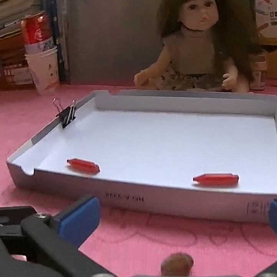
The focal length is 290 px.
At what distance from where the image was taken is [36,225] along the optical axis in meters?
0.087

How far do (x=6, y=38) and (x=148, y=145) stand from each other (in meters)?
0.509

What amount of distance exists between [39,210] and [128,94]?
0.819 ft

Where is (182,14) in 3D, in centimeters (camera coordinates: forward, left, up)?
(44.2, -6.8, 20.7)

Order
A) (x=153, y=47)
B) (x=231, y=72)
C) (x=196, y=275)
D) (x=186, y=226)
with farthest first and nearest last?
(x=153, y=47)
(x=231, y=72)
(x=186, y=226)
(x=196, y=275)

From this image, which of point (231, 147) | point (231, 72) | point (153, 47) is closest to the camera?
point (231, 147)

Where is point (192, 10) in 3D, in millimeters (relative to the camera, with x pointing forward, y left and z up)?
(430, -84, 210)

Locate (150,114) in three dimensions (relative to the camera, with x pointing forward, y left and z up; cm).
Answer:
(44.1, -1.8, 3.7)

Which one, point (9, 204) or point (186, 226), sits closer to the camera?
point (186, 226)

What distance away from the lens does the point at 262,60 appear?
0.461m

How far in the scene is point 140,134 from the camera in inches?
15.37

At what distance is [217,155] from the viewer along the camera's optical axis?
1.053 feet

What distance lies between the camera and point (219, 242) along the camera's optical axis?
0.213m

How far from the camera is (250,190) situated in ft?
0.853

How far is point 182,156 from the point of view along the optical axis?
329 millimetres

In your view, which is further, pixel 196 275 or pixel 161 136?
pixel 161 136

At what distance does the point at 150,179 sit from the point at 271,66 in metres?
0.363

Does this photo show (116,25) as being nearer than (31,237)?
No

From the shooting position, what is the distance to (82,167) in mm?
321

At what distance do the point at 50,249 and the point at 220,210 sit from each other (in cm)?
18.0

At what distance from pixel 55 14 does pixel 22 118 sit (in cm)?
26.1

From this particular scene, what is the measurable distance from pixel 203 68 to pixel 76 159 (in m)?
0.277

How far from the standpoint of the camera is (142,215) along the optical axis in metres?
0.255
